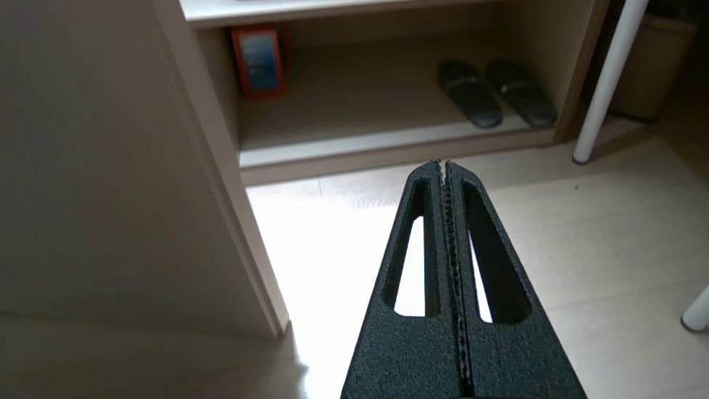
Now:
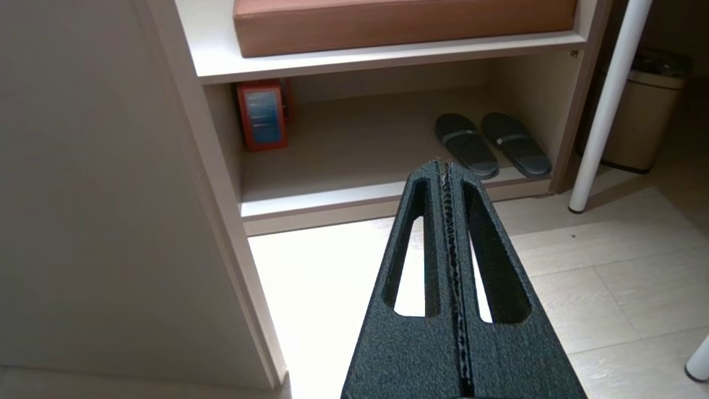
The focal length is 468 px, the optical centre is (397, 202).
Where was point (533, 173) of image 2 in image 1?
[538, 123]
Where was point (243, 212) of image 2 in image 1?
[241, 161]
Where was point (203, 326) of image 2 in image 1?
[204, 278]
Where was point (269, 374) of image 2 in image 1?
[271, 324]
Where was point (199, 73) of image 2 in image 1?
[189, 16]
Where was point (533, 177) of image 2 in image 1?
[537, 127]
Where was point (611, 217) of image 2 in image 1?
[616, 169]
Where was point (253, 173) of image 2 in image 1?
[250, 121]
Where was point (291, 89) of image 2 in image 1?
[288, 32]
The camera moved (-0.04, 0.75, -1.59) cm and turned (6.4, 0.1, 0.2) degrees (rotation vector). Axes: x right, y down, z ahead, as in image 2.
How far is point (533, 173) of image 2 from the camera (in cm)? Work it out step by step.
Match in image 1: (538, 123)
Lens distortion: small
With the camera's turn undone = (538, 123) rotated by (-6.4, -0.1, -0.2) degrees = (535, 176)
Shift in y = 176 - 173 = 3 px, too small to triangulate
Depth ≈ 120.9 cm
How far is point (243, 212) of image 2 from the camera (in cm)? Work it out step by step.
Match in image 1: (241, 161)
Lens distortion: small
With the camera's turn undone = (241, 161) rotated by (-6.4, -0.1, -0.2) degrees = (241, 214)
Shift in x = 241 - 243 = -2 px, too small to triangulate
Depth ≈ 112.8 cm
